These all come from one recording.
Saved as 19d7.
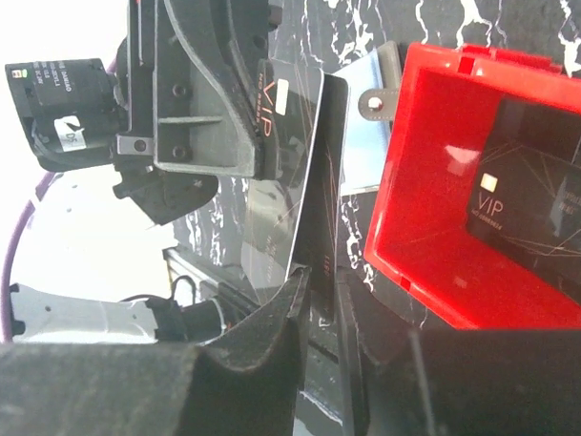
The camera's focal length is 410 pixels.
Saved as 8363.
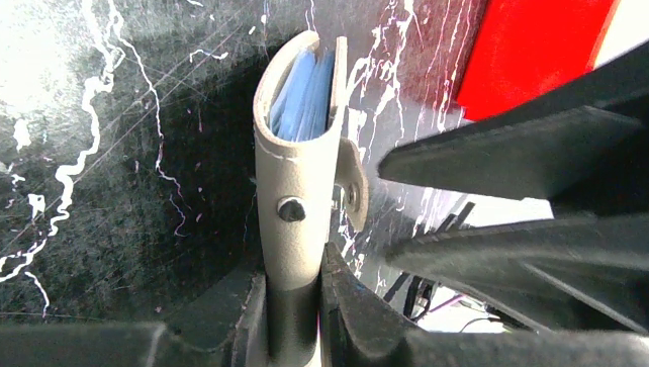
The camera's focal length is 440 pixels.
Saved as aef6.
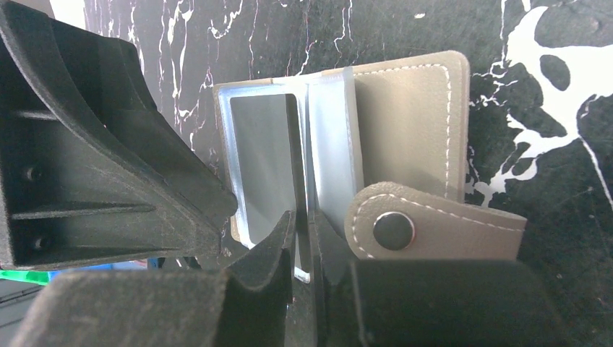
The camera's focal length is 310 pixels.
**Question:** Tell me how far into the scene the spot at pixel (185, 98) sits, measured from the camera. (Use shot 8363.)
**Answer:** It's about 10.6 cm away.

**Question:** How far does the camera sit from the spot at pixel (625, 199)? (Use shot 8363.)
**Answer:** Roughly 15.3 cm.

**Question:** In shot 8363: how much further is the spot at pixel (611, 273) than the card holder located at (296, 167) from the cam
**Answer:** The gap is 5.1 cm.

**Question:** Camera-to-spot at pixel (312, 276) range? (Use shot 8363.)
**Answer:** 10.8 cm.

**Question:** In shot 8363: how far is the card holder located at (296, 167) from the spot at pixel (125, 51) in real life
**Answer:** Estimated: 4.3 cm.

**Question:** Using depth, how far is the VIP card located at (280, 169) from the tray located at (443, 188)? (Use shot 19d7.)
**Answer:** They're about 12.8 cm apart.

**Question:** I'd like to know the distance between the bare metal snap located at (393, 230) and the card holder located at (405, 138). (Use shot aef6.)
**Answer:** Looks like 3.4 cm.

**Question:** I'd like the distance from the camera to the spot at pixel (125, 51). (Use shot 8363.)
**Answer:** 8.8 cm, roughly.

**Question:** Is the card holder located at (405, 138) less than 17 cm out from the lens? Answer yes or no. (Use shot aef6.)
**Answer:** yes

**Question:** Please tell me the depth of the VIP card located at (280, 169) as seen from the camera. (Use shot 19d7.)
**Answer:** It's roughly 14.6 cm from the lens.

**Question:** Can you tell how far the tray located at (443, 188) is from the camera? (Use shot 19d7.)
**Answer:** Approximately 23.5 cm.

